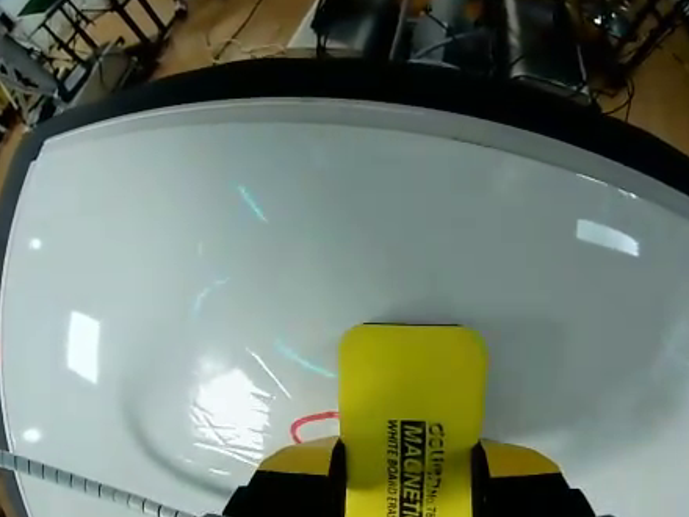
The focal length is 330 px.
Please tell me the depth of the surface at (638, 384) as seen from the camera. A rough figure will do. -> Estimated at 4 inches.
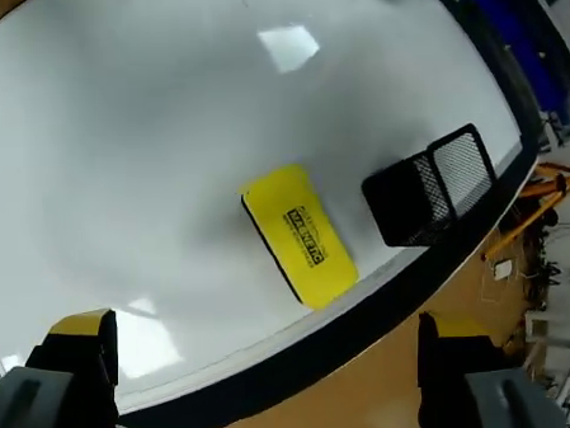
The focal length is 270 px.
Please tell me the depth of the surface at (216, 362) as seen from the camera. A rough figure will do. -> Estimated at 8 inches.
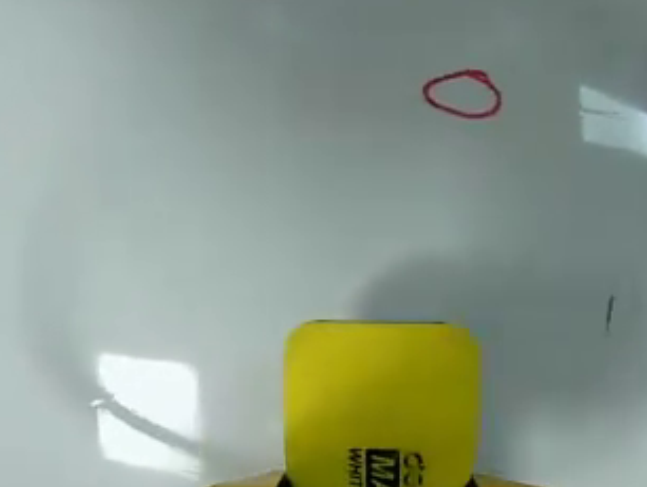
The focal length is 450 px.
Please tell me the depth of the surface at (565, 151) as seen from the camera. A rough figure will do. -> Estimated at 7 inches.
